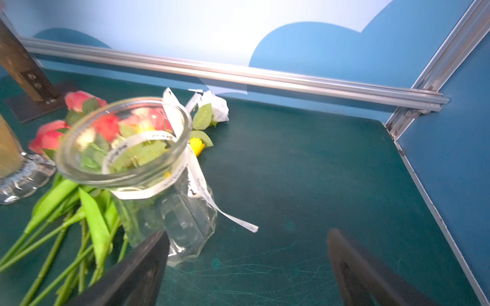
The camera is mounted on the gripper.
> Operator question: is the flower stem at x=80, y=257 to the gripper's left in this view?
Yep.
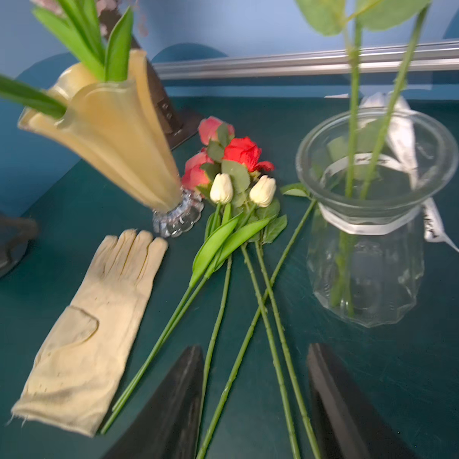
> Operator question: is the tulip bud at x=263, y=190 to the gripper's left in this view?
Nope.
